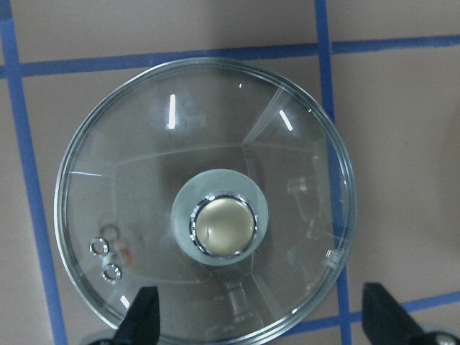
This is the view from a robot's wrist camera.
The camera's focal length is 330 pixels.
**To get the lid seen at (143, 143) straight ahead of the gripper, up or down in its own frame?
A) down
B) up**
B

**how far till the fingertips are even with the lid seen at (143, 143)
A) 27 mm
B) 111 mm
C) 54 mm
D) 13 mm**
B

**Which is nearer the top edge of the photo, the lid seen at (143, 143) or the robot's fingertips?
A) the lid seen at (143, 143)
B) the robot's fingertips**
A

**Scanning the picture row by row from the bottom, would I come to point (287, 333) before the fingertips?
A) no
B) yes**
B

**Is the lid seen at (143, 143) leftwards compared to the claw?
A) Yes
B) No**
A

